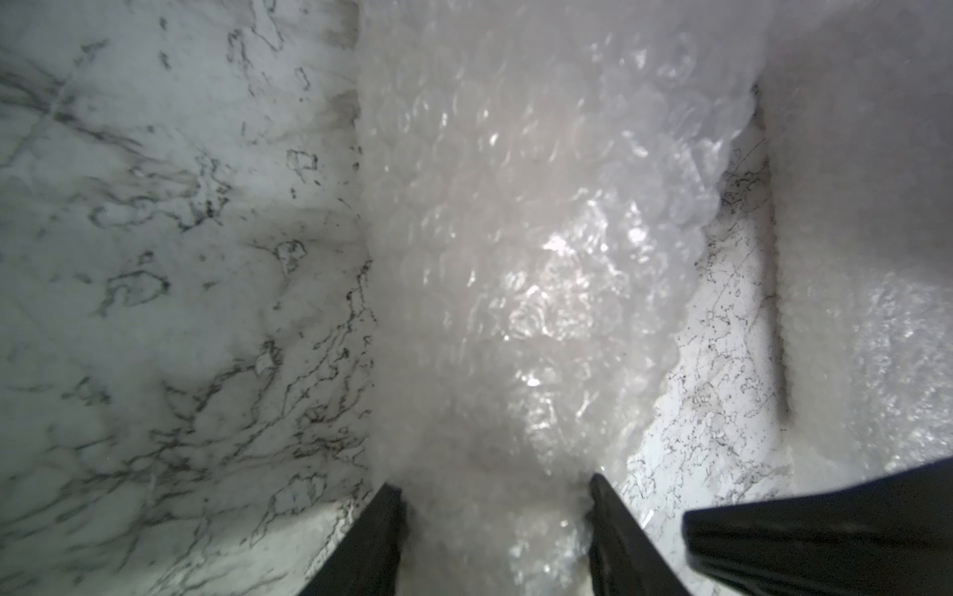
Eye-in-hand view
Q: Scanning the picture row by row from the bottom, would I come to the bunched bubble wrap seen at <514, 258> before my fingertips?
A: No.
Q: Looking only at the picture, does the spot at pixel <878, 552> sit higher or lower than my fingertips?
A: The spot at pixel <878, 552> is lower in the picture.
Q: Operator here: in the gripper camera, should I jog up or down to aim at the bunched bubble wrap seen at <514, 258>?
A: Up, in the image.
